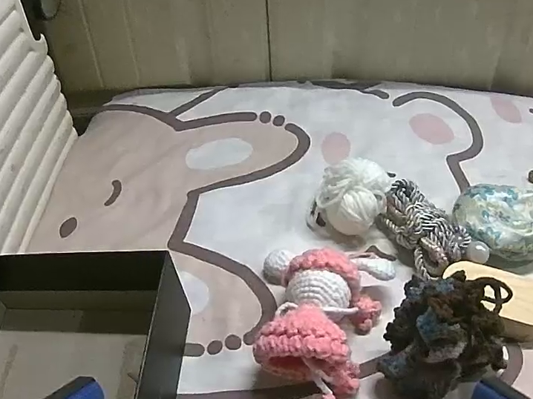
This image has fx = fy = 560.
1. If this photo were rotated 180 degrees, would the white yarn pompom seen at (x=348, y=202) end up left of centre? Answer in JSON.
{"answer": "yes"}
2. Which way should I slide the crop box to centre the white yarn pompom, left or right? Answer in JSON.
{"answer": "right"}
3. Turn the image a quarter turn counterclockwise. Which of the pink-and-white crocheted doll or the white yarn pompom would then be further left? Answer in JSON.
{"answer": "the white yarn pompom"}
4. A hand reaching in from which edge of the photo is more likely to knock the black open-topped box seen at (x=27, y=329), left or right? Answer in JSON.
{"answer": "left"}
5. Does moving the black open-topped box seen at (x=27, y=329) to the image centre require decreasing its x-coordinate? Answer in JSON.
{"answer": "no"}
